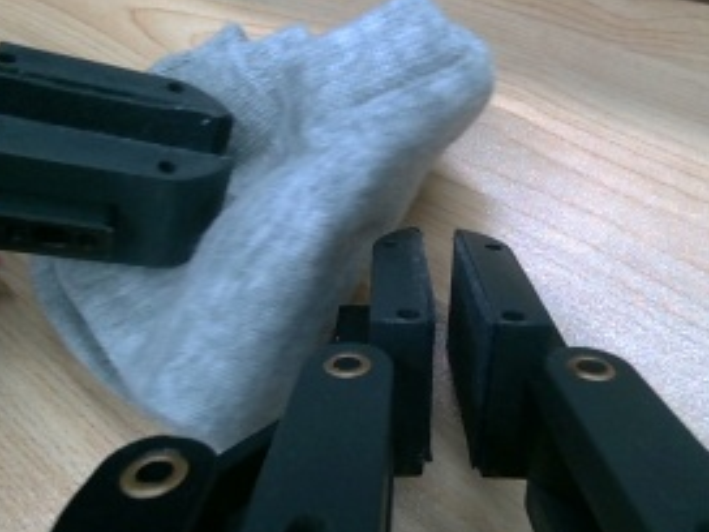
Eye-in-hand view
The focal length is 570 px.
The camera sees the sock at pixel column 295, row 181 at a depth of 8.4 cm.
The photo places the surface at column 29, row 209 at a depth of 8.2 cm.
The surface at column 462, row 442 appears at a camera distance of 10.0 cm.
